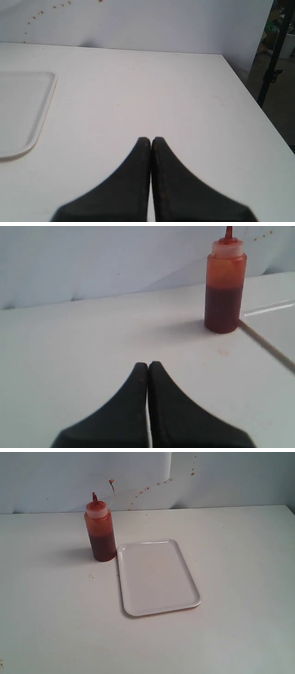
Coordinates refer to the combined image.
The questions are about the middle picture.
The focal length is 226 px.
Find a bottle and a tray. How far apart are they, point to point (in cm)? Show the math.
Bottle: pixel (225, 287), depth ≈ 41.0 cm
Tray: pixel (272, 325), depth ≈ 46.5 cm
Offset across the image ≈ 13.2 cm
Depth offset = 46.5 − 41.0 = 5.5 cm
Straight-line distance = √(offset across the image² + depth offset²) = √(13.2² + 5.5²) = 14.3 cm
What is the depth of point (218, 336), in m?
0.453
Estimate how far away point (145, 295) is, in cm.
65.8
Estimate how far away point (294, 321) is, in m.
0.466
